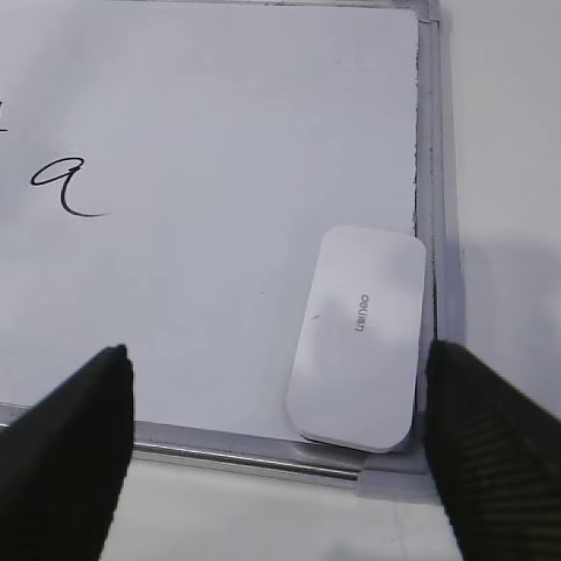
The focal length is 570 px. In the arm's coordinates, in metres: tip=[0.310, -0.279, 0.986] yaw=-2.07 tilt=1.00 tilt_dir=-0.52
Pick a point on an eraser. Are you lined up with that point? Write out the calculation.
Eraser: pixel (360, 337)
Spot straight below the gripper: (259, 526)
Error right in the image ~ 0.054 m
Error up in the image ~ 0.085 m
Image right, in the arm's axes = (cos(yaw), sin(yaw)) = (cos(-2.07), sin(-2.07)) = (-0.479, -0.878)
Image up, in the arm's axes = (-sin(yaw), cos(yaw)) = (0.878, -0.479)
Move = error right * image right + error up * image up = 0.054 * (-0.479, -0.878) + 0.085 * (0.878, -0.479) = (0.049, -0.088) m
Target = tip + move = (0.310, -0.279) + (0.049, -0.088) = (0.359, -0.367) m
Length of the move = sqrt(0.049**2 + (-0.088)**2) = 0.101 m
Lined up (within 0.02 m)? 0.101 >= 0.02, so no
